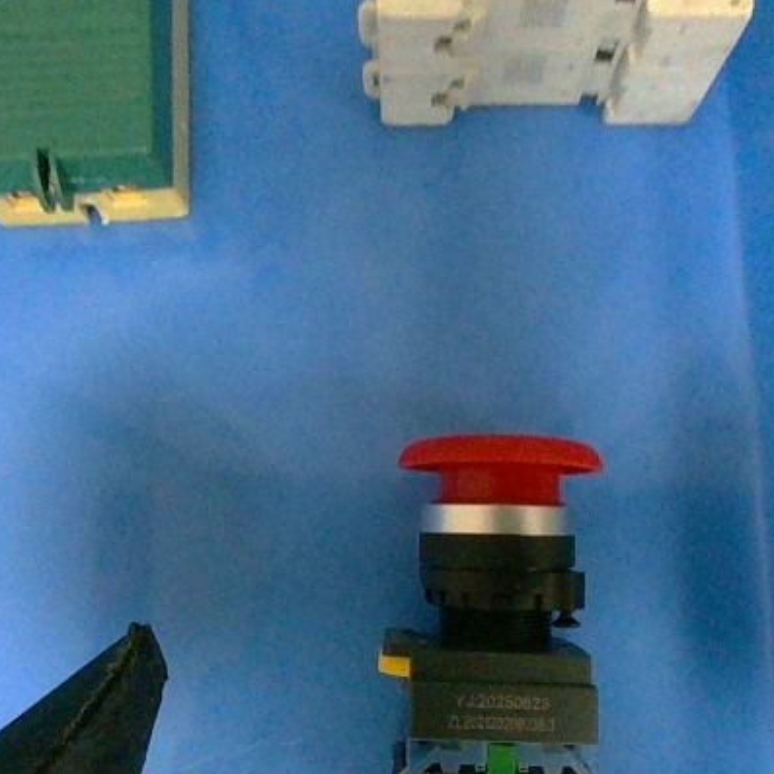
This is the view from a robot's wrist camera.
| tool tip to the green-and-cream switch block at 63,106 along axis | 9 cm |
| the tray at 258,482 side-to-side offset from the jaws | 4 cm to the left |
| closer_to_gripper the button at 496,681 or the white breaker block at 552,55 | the button |
| the tray at 258,482 forward offset from the jaw tips along the gripper's pointing direction | 7 cm |
| the green-and-cream switch block at 63,106 in-plane fingertip correction | 7 cm to the left, 6 cm up |
